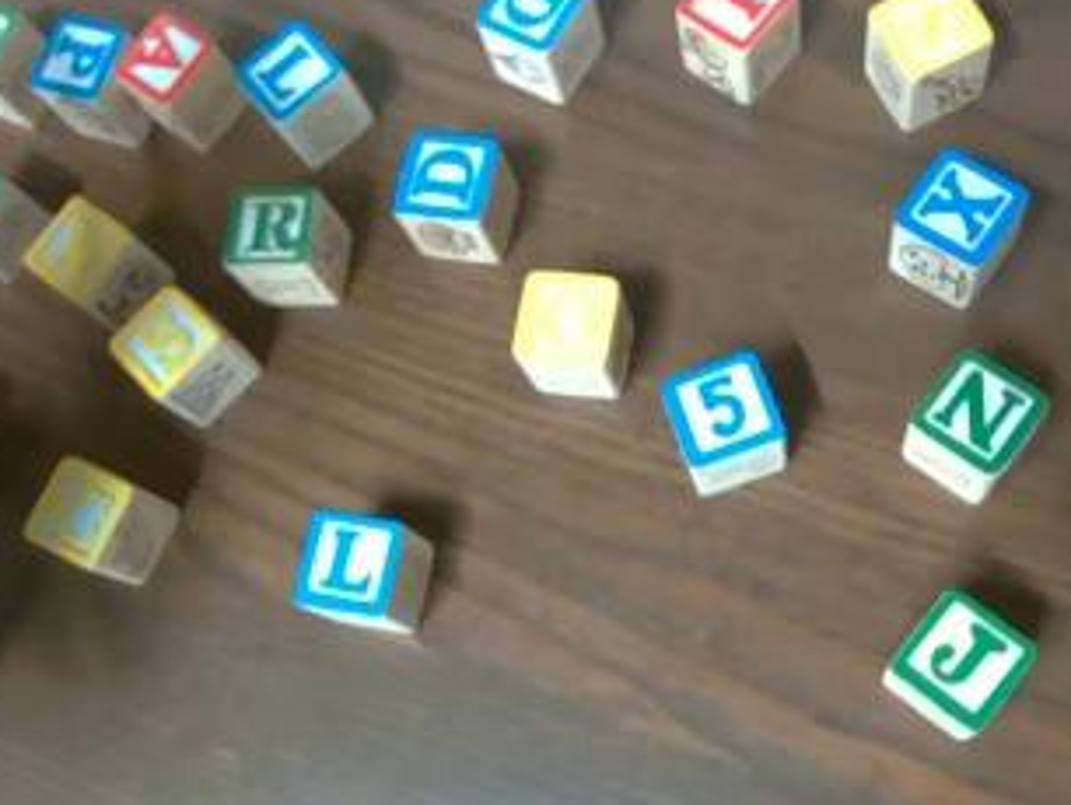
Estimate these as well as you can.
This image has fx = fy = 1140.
Vertical direction in the photo, the green-edged cube @ 964,663 to the blue-framed cube @ 964,211: up.
The answer for where the green-edged cube @ 964,663 is vertically in the image relative to the yellow cube @ 572,320 is down.
Which way the yellow cube @ 572,320 moves to reach the blue-framed cube @ 964,211, left or right in the image: right.
